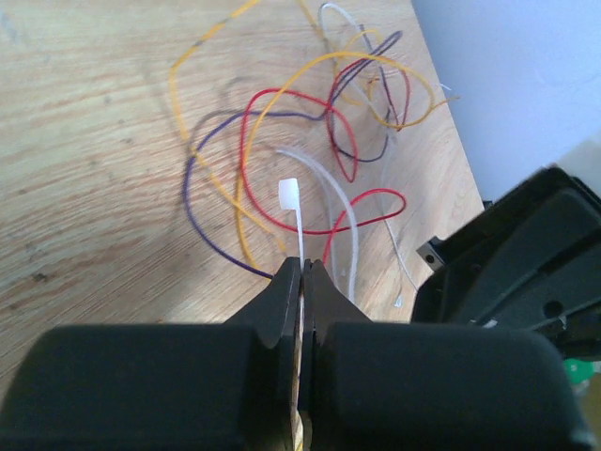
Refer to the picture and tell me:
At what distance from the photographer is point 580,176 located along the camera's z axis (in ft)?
0.584

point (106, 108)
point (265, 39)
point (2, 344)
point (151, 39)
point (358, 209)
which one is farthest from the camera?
point (358, 209)

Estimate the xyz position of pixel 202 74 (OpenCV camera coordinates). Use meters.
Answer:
(-0.050, -0.077, 0.186)

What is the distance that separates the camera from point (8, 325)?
104 millimetres

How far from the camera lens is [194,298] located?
15.5 cm

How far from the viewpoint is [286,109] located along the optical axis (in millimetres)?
241

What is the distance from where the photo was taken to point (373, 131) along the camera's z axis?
0.346 metres

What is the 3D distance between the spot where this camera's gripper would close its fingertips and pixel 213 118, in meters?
0.089

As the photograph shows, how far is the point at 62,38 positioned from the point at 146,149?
47mm

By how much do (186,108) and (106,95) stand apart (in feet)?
0.124

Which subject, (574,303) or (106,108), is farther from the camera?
(574,303)

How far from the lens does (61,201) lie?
0.398 feet

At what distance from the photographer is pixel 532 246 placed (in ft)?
0.570

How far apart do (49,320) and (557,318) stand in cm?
20.6

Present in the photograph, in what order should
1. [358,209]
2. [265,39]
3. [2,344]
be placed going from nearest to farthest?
[2,344] → [265,39] → [358,209]

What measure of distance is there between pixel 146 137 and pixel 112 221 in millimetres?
40

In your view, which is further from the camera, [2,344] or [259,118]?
[259,118]

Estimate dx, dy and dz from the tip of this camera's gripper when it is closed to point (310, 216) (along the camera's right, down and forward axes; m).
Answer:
(0.012, -0.024, 0.086)

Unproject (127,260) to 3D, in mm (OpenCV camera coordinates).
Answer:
(-64, 13, 135)

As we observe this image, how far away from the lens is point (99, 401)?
1.19 inches

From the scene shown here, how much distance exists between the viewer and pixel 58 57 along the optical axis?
130 millimetres

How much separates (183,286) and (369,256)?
0.171 metres

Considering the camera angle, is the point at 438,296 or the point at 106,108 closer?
the point at 106,108

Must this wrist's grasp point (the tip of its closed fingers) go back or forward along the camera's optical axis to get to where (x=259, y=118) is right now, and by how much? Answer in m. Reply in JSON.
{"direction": "forward", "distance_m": 0.055}

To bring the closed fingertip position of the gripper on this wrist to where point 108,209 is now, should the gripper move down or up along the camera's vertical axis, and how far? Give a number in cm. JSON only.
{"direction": "up", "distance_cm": 2.4}

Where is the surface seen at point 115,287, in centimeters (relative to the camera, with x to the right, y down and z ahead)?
(-6.6, 2.2, 13.0)

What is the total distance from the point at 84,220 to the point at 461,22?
2.271 ft
